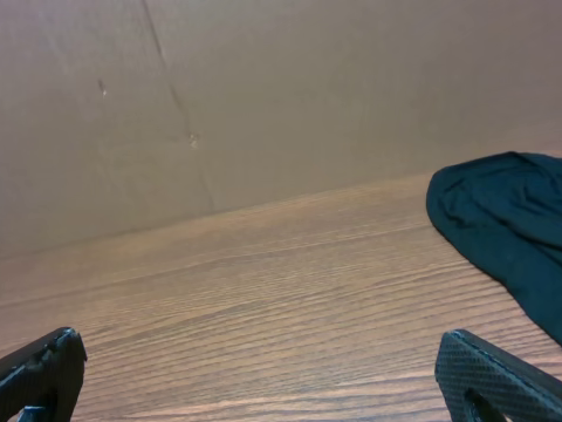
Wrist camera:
what depth is point (168, 114) at
Answer: around 56.7 centimetres
How far apart are point (196, 291) and point (363, 283) in real space, point to point?
Answer: around 19.6 centimetres
Which is more close to camera, point (124, 226) or point (247, 22)?
Answer: point (247, 22)
what is distance of point (107, 171) to the camera
Answer: around 60.2 centimetres
depth of point (196, 291)
Answer: around 45.3 centimetres
Tell me how far into the scene point (363, 283) sits, measured from the camera.
Answer: around 40.5 centimetres
